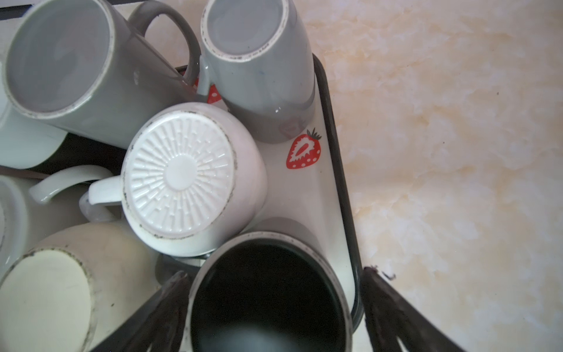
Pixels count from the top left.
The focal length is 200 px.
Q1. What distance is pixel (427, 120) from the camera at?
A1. Approx. 19.4 centimeters.

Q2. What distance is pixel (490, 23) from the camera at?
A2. Approx. 20.2 centimeters.

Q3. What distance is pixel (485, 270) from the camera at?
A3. Approx. 16.9 centimeters.

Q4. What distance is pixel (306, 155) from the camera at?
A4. Approx. 19.9 centimeters.

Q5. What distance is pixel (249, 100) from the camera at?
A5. Approx. 12.6 centimeters.

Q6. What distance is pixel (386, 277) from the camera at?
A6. Approx. 17.6 centimeters.

